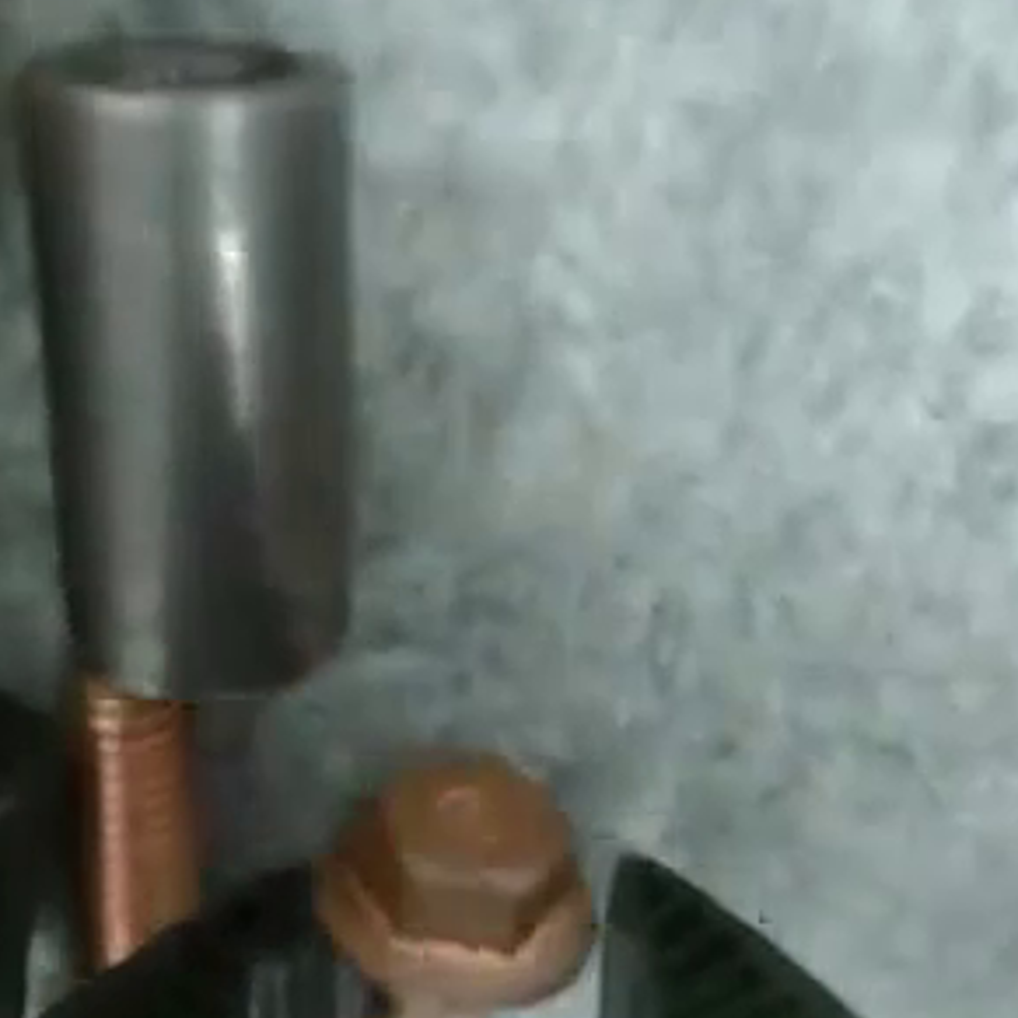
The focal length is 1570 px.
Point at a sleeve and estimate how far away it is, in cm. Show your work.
Pixel: (194, 362)
Endpoints: (41, 371), (356, 365)
Size in pixels = √((356 - 41)² + (371 - 365)²) = 315 px
Actual size ≈ 1.8 cm
Depth = focal length · actual size / size in pixels = 1570 · 1.8 / 315 = 9.0 cm
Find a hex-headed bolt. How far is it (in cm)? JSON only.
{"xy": [449, 886], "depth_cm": 10.5}
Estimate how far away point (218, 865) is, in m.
0.121
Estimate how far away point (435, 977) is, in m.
0.108
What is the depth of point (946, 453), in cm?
11.2
